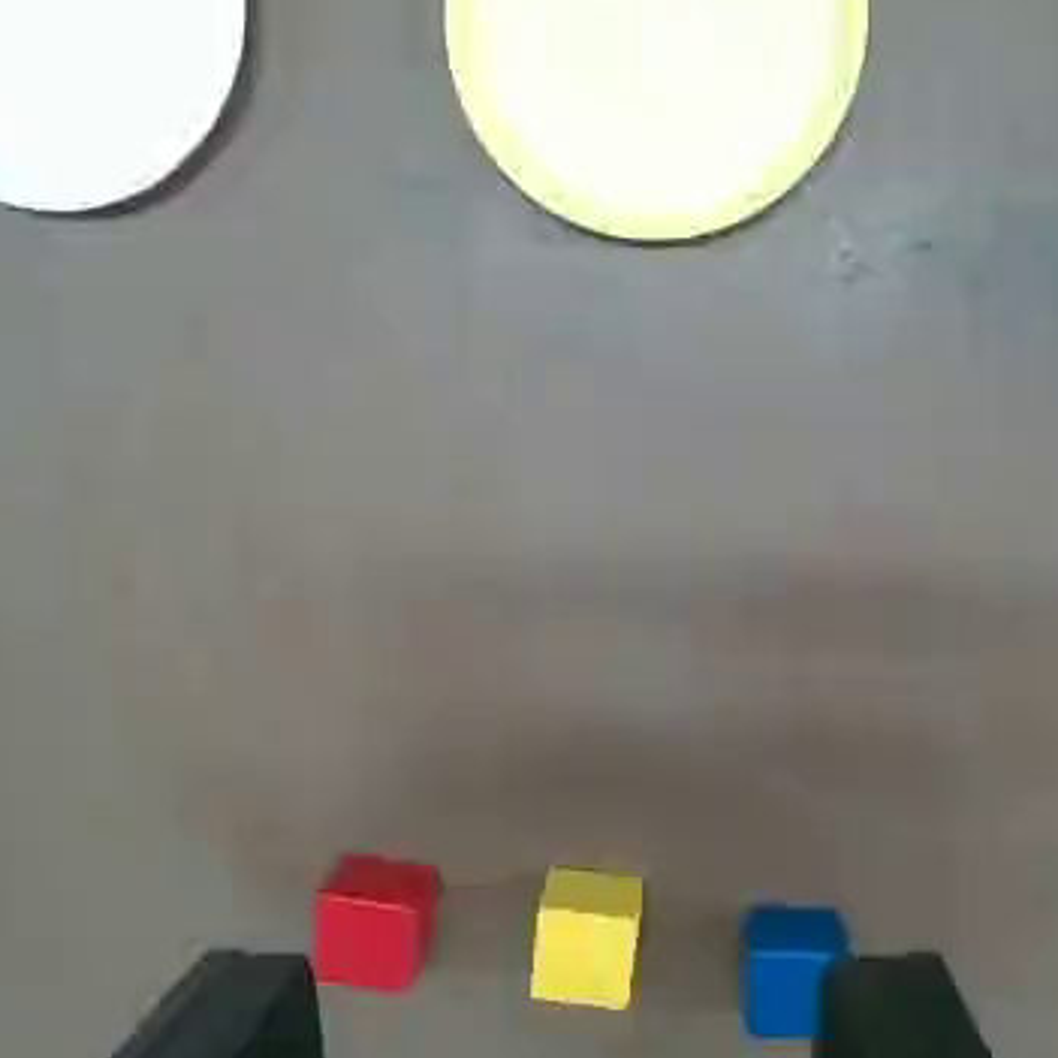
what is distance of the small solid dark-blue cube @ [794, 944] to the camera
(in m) About 0.570 meters
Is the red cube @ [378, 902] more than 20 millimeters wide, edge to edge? Yes
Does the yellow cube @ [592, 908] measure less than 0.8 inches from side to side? No
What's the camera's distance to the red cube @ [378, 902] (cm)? About 56.1 centimeters
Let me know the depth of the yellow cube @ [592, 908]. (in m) About 0.571 meters
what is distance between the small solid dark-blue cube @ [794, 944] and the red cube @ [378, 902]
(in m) About 0.203 meters
